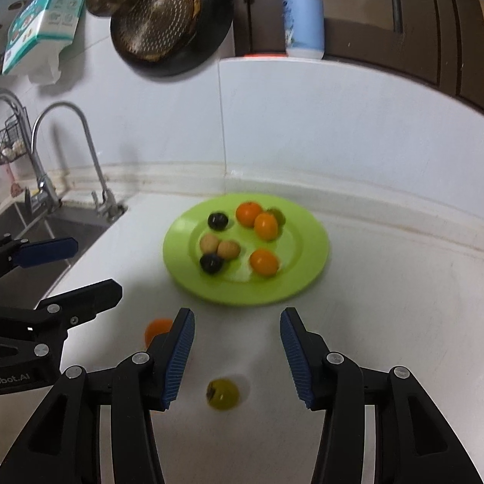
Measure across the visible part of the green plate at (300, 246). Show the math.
Actual span ≈ 21.5 cm
Edge pixels: (162, 249), (328, 249)
Apparent span = 328 - 162 = 166 px
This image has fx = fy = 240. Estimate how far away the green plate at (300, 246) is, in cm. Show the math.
Distance from the camera = focal length · actual span / apparent span = 240 · 21.5 / 166 = 31.1 cm
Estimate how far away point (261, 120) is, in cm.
32.5
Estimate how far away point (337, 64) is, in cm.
22.7
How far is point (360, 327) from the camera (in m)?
0.221
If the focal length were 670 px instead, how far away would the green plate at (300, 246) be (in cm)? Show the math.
Distance from the camera = focal length · actual span / apparent span = 670 · 21.5 / 166 = 86.8 cm
